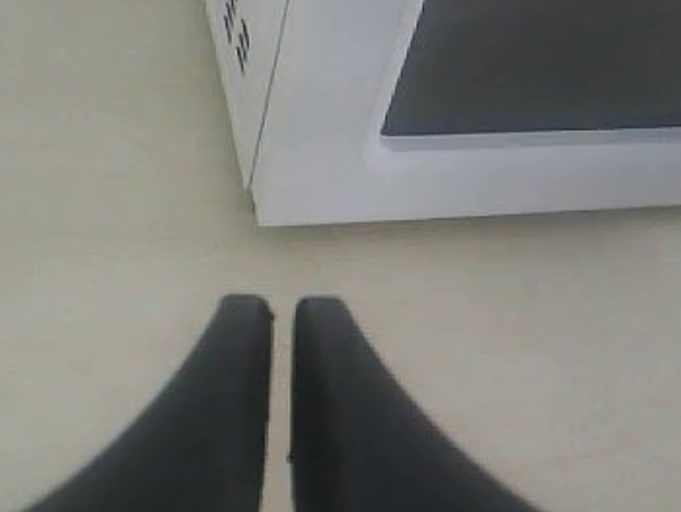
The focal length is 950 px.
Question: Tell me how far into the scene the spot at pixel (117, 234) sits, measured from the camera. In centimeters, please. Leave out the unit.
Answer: 50.5

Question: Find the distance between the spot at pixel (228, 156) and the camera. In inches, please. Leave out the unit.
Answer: 21.9

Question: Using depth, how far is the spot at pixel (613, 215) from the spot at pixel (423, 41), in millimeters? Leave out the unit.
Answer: 215

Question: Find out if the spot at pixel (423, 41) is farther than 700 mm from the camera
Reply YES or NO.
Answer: NO.

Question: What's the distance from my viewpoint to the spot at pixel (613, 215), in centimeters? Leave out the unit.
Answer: 58.6

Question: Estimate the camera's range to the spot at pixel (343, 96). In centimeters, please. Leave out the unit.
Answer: 44.1

